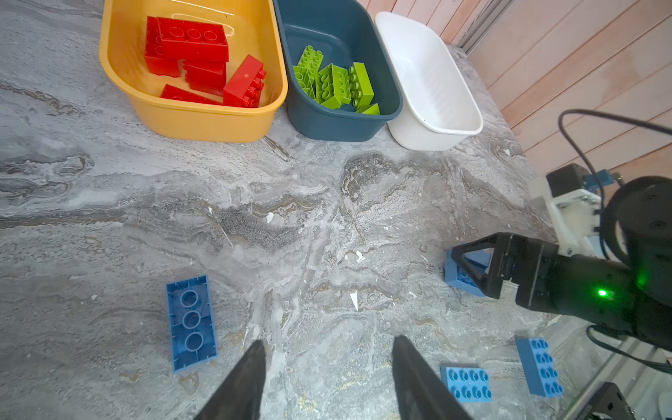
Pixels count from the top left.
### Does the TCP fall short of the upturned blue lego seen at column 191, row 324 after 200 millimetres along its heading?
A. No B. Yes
A. No

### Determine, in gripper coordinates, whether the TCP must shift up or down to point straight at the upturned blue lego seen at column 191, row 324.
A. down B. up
A. down

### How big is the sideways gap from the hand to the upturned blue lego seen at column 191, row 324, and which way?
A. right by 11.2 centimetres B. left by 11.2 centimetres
B. left by 11.2 centimetres

